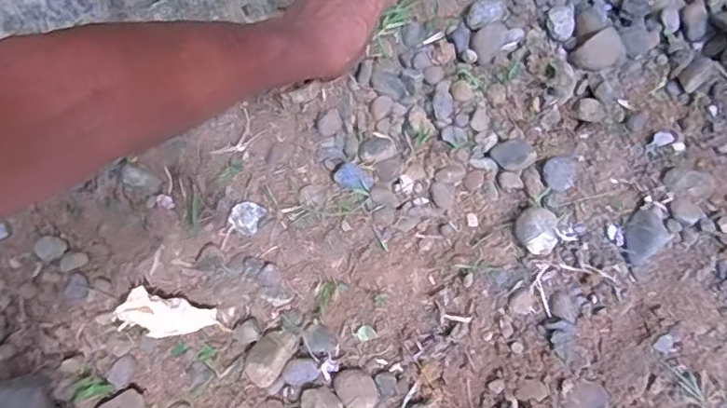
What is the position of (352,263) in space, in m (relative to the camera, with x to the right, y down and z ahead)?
(-0.010, 0.055, 0.535)

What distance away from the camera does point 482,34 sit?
0.600 meters

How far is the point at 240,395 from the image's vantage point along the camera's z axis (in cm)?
48.5

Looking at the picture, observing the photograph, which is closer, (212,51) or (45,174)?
(45,174)

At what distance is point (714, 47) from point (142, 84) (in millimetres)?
590

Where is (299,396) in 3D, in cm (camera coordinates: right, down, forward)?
(-5.4, 16.3, 48.7)

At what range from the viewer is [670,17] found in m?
0.624

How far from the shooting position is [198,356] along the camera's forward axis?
0.493 meters

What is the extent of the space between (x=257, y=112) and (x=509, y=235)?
0.901 ft

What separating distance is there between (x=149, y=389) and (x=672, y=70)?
1.979 feet

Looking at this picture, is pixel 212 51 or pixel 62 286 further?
pixel 62 286

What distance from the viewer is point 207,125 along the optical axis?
0.586 metres

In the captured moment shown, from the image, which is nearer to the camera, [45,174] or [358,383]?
[45,174]

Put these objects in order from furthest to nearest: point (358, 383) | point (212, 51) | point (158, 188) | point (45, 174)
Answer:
1. point (158, 188)
2. point (358, 383)
3. point (212, 51)
4. point (45, 174)

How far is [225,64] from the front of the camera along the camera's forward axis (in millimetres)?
380

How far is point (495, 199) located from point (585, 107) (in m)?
0.138

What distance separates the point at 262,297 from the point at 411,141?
8.09 inches

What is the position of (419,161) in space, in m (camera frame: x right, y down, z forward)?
(0.055, -0.042, 0.564)

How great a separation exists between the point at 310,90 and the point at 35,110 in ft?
1.134

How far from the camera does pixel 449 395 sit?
48.6 cm

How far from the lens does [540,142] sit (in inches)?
22.75

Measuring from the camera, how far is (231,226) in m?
0.533

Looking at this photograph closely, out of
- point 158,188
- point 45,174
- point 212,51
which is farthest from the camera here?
point 158,188
